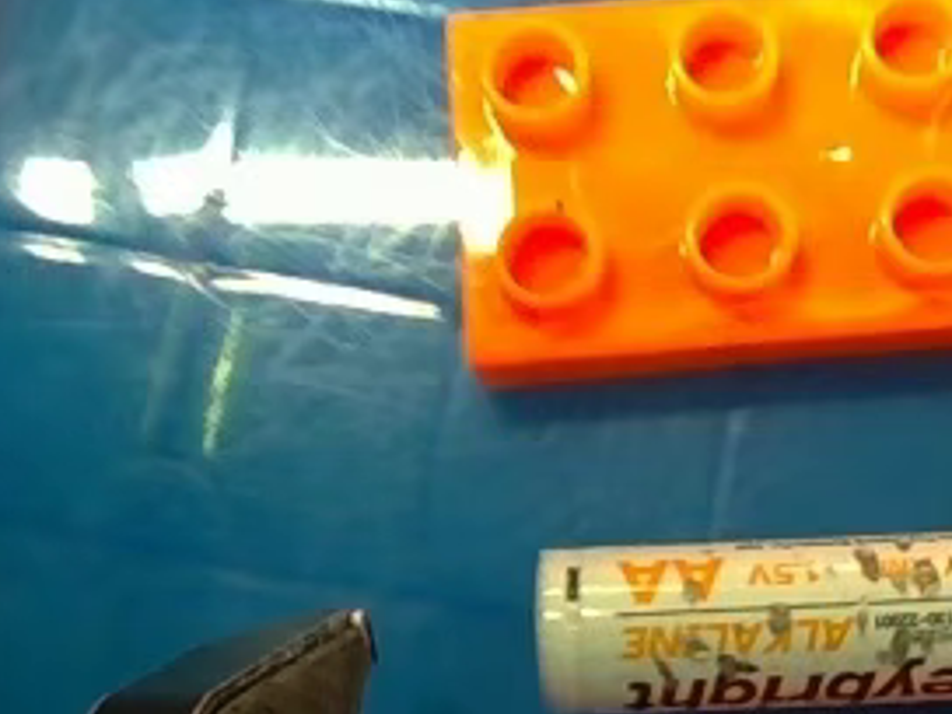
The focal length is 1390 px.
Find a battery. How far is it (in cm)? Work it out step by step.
Pixel: (838, 624)
Edges: (836, 539), (843, 706)
Apparent size = sqrt((843 - 836)**2 + (706 - 539)**2) = 167 px
Physical size ~ 1.3 cm
Depth = focal length * physical size / apparent size = 1390 * 1.3 / 167 = 10.8 cm
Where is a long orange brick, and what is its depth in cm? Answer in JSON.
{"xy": [824, 166], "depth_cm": 11.4}
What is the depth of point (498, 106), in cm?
11.5
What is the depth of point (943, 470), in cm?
12.0
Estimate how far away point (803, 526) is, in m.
0.12
